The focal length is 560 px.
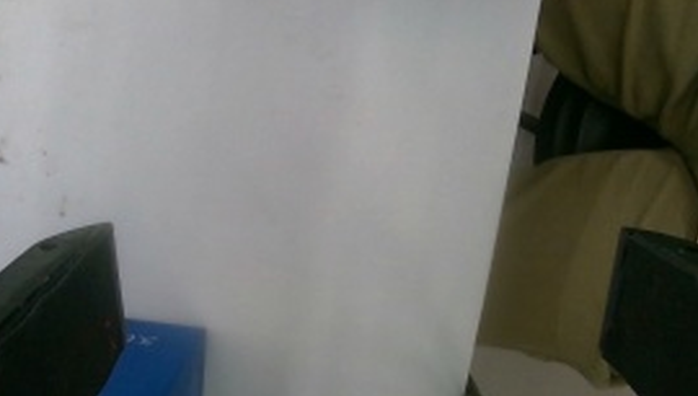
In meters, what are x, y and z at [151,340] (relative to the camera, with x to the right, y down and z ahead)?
(-0.095, 0.068, 0.259)

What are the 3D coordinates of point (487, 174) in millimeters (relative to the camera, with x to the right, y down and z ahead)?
(67, -11, 282)

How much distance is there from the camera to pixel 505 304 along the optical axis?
428 millimetres

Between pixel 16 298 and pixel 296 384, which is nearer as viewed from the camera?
pixel 16 298

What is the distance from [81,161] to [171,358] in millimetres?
109

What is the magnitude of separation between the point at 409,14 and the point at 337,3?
0.035 meters

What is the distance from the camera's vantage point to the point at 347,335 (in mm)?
288

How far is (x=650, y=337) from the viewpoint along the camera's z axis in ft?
0.294

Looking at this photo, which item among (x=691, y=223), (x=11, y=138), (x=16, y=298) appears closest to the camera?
(x=16, y=298)

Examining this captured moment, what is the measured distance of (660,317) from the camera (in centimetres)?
8.7

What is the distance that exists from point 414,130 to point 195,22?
4.67 inches

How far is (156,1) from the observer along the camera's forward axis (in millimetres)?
265

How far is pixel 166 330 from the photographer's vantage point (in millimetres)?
273

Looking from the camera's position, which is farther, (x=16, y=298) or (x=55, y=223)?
(x=55, y=223)

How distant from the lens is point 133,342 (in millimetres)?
254

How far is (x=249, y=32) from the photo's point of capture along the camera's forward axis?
0.269 m

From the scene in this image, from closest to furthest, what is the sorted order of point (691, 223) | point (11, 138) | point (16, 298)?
point (16, 298)
point (11, 138)
point (691, 223)

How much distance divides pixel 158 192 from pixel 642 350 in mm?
234

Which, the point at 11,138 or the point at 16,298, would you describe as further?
the point at 11,138

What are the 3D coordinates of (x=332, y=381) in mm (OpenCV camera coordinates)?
(-9, 96, 290)

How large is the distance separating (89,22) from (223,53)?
0.221 ft

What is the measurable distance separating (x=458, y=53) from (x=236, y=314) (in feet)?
0.558

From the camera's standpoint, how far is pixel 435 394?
0.294m
